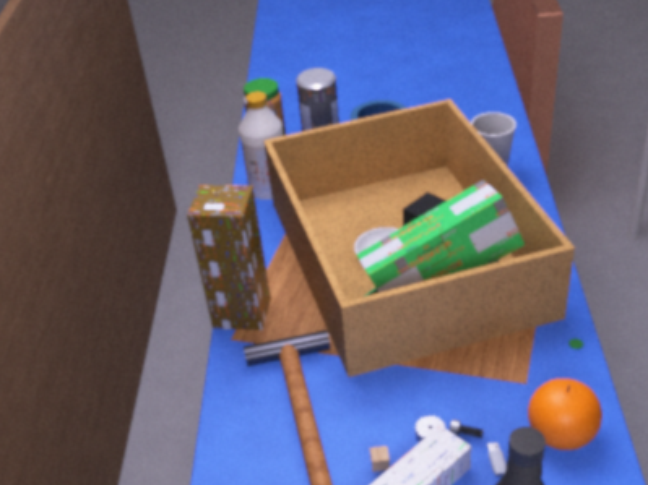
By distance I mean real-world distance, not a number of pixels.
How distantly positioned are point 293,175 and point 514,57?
1173mm

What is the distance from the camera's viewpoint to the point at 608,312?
2.150m

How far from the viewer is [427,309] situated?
1.089 meters

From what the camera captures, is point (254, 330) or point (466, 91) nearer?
point (254, 330)

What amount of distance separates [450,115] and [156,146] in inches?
48.10

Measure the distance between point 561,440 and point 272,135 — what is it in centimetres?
65.3

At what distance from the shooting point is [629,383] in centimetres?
196.6

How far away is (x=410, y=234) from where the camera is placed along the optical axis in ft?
3.826

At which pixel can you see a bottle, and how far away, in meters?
(254, 143), 1.379 meters

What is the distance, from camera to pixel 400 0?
1996 mm

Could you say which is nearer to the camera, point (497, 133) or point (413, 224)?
point (413, 224)

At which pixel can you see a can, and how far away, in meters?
[317, 99], 1.484 meters

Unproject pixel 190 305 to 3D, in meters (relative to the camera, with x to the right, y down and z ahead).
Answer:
(-0.343, 0.163, 2.292)

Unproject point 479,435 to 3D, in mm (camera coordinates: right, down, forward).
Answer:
(180, 223, 1017)

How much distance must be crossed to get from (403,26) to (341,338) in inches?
38.93

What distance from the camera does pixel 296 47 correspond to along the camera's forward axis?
1.858 metres

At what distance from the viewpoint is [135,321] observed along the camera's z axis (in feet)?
6.852

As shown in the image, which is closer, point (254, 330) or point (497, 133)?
point (254, 330)

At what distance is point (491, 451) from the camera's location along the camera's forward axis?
3.283ft

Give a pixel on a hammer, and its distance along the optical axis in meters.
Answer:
(302,409), 1.050 meters
